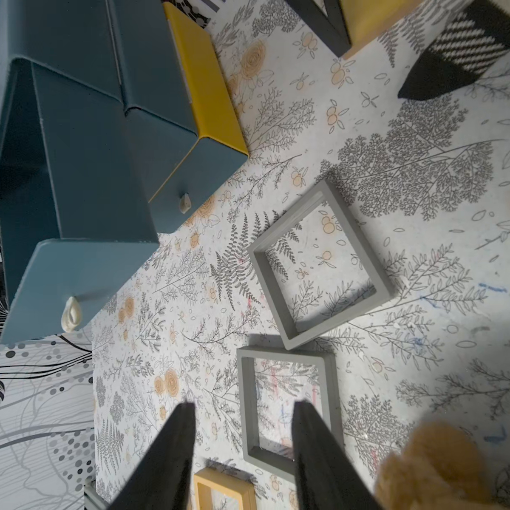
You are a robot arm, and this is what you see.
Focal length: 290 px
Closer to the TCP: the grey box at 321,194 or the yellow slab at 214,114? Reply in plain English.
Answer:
Looks like the grey box.
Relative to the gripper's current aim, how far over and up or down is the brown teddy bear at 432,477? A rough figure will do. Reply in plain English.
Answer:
Approximately 10 cm to the right and 8 cm down.
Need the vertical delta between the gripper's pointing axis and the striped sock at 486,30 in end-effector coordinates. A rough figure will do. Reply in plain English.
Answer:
Move 12 cm up.
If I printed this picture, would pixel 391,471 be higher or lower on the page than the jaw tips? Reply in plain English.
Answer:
Pixel 391,471 is lower in the picture.
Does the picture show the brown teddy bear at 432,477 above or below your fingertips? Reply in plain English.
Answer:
In the picture, the brown teddy bear at 432,477 is below the fingertips.
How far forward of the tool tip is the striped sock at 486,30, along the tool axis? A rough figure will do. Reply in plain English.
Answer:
15 cm or so.
